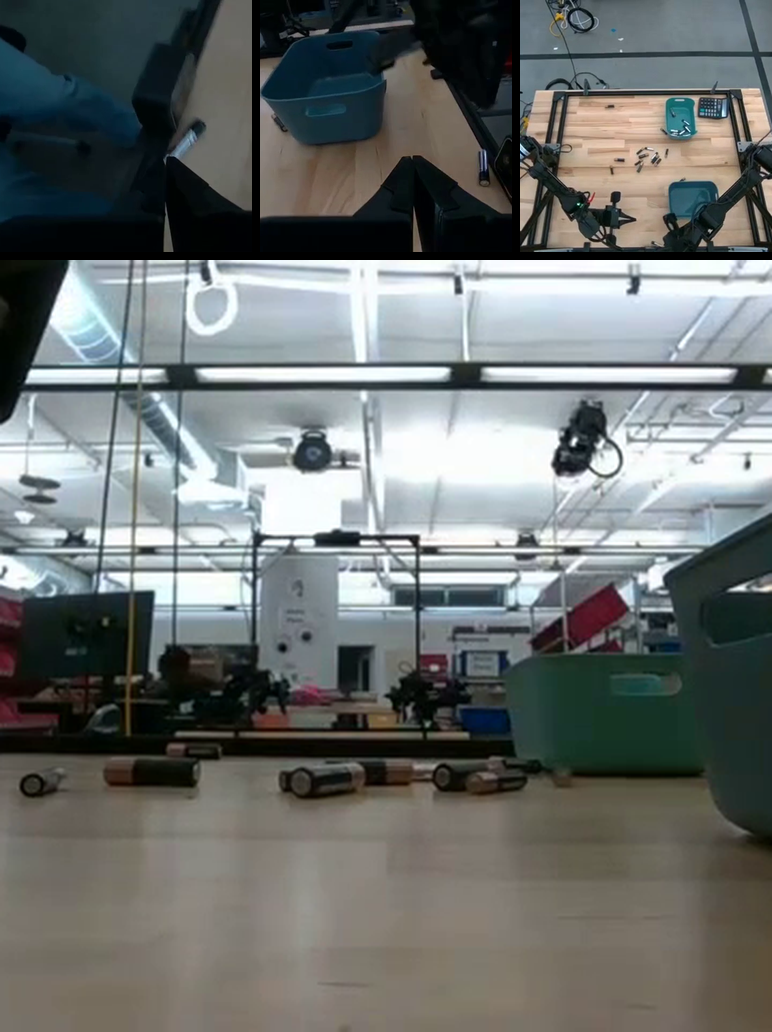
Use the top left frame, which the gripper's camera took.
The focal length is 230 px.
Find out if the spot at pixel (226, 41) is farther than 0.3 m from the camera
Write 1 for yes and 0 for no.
0

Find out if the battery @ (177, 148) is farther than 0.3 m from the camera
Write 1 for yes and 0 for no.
0

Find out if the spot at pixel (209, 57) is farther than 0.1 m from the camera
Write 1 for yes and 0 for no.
1

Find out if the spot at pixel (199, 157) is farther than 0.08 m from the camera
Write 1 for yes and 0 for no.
1

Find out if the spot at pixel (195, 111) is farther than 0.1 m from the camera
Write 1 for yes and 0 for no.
1

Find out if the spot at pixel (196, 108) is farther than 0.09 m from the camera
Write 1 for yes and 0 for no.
1

